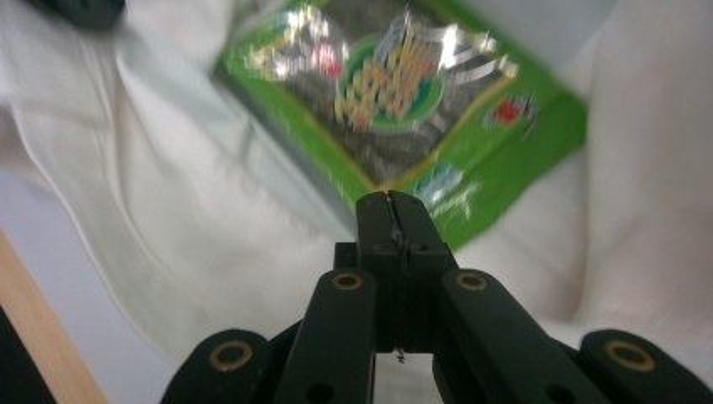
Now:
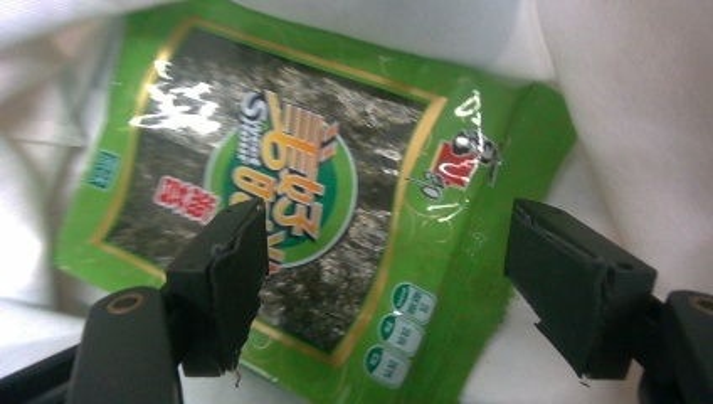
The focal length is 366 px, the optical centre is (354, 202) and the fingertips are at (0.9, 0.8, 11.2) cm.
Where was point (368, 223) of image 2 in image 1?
[438, 124]
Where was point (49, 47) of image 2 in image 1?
out of view
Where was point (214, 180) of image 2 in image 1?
[350, 59]
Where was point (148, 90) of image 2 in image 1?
out of view
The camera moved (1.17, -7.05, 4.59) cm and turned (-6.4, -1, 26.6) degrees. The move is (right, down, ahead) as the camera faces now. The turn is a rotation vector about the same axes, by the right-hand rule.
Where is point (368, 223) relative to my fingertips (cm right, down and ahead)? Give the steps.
Match in image 1: (438, 124)
Lens distortion: small
With the camera's turn undone = (438, 124) rotated by (6.4, 1, -26.6) degrees = (392, 49)
Shift in y = 49 - 223 = -174 px
Pixels from centre = 49 - 202 = -153 px
Depth = (focal length * move down - pixels from centre * move ahead) / shift = (366 * (-7.05) - (-153) * 4.59) / (-174) = (-2580.3 - (-702.27)) / (-174) = -1878.03 / (-174) = 10.8 cm
Right of the camera = (x - centre x) * depth / focal length = (368 - 354) * 10.8 / 366 = 0.4 cm
Down from the camera = (y - centre y) * depth / focal length = (223 - 202) * 10.8 / 366 = 0.6 cm
Offset = (right, down, depth) - fingertips = (0.4, 0.6, 10.8) - (0.9, 0.8, 11.2) = (-0.5, -0.2, -0.4) cm
Between the fingers? yes
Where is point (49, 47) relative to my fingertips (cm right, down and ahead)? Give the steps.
Match in image 1: out of view, so can't triangulate
Estimated depth: about 12.0 cm
Right of the camera = (x - centre x) * depth / focal length = (49 - 354) * 12.0 / 366 = -10.0 cm
Down from the camera = (y - centre y) * depth / focal length = (47 - 202) * 12.0 / 366 = -5.1 cm
Offset = (right, down, depth) - fingertips = (-10.0, -5.1, 12.0) - (0.9, 0.8, 11.2) = (-10.9, -5.9, 0.8) cm
Between the fingers? no
